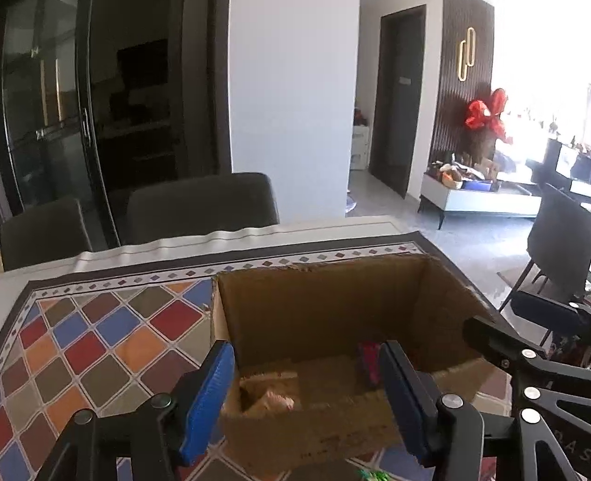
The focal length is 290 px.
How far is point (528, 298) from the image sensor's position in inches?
5.57

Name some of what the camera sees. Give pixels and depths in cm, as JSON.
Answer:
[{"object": "open cardboard box", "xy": [309, 300], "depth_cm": 29.2}, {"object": "red snack packet", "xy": [369, 365], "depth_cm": 30.5}, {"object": "tablecloth", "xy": [91, 342], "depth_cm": 35.0}, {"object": "gold biscuit packet", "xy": [270, 398], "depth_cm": 24.7}]

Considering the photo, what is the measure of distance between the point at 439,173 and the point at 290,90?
158.5 centimetres

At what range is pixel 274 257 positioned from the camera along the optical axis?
0.56 metres

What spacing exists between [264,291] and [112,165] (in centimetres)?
339.7

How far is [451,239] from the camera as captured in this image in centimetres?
214.6

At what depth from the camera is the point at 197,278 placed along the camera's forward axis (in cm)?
49.8

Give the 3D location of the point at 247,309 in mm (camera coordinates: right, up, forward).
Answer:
(-49, -69, 281)

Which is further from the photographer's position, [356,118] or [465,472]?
[356,118]

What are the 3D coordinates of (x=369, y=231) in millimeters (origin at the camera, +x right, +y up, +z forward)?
(173, 23, 660)

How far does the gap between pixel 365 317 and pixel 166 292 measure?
1.117ft

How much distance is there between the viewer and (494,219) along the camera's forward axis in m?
2.57

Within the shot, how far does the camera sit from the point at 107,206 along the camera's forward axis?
133.9 cm

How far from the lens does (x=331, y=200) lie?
1.55 meters

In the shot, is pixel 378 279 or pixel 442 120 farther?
pixel 442 120

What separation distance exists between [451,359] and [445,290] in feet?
0.25

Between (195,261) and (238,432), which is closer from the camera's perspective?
(238,432)

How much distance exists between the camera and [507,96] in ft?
6.54
